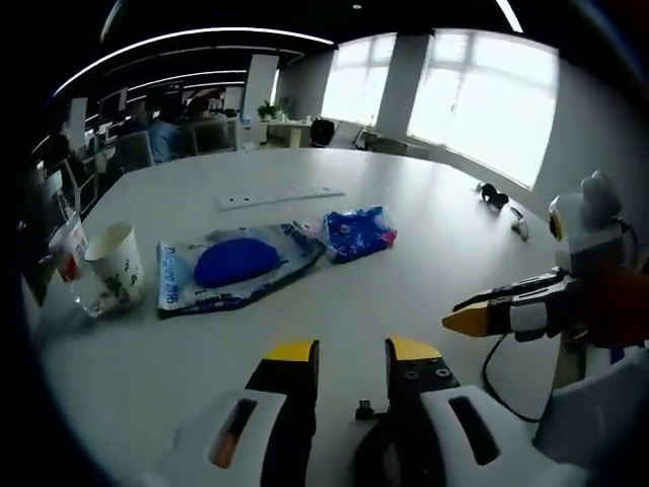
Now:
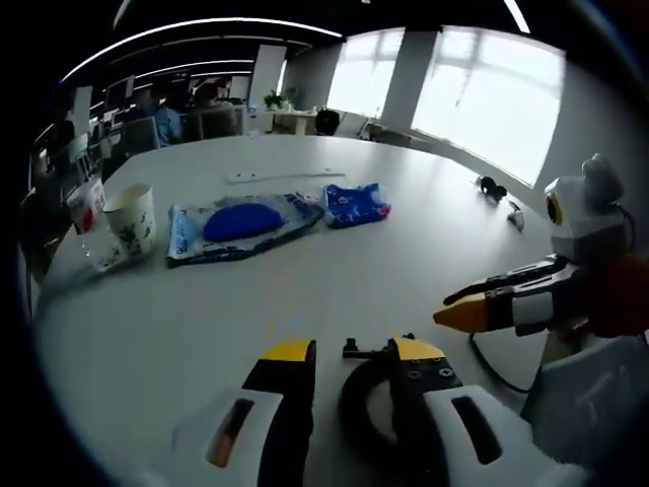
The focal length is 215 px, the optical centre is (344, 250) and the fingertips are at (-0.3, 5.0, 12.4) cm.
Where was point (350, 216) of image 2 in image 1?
[353, 248]
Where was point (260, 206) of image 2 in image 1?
[254, 241]
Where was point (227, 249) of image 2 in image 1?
[221, 296]
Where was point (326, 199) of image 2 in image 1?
[326, 230]
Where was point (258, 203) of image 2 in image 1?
[252, 238]
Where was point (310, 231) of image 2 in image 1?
[312, 270]
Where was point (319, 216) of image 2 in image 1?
[321, 252]
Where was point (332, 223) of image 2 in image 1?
[334, 258]
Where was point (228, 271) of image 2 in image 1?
[224, 320]
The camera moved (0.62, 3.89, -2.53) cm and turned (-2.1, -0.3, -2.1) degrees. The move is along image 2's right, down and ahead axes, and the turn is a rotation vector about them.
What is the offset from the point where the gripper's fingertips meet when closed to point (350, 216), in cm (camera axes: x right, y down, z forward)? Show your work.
Same point in image 1: (353, 248)
Lens distortion: small
Corrected for the turn = (353, 248) rotated by (2.1, 0.3, 2.1) degrees = (354, 240)
Shift in y = 240 - 216 = 24 px
Pixels from centre = 240 - 250 = -10 px
Depth = (focal length · move down - pixels from centre · move ahead) / shift = (215 · 3.89 - (-10) · (-2.53)) / 24 = (836.35 - 25.3) / 24 = 811.05 / 24 = 33.8 cm
Right of the camera = (x - centre x) · depth / focal length = (350 - 344) · 33.8 / 215 = 0.9 cm
Down from the camera = (y - centre y) · depth / focal length = (216 - 250) · 33.8 / 215 = -5.3 cm
From the fingertips = (right, down, depth) - fingertips = (0.9, -5.3, 33.8) - (-0.3, 5.0, 12.4) = (1.2, -10.3, 21.4) cm
Is that point where the fingertips would close? no
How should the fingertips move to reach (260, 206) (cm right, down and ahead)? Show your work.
Same point in image 1: (254, 241)
Lens distortion: too large to triangulate
Depth ≈ 29.9 cm
Right of the camera ≈ -12.6 cm
Down from the camera ≈ -6.5 cm
From the fingertips = (right, down, depth) - fingertips = (-12.6, -6.5, 29.9) - (-0.3, 5.0, 12.4) = (-12.3, -11.5, 17.5) cm
Is that point where the fingertips would close? no
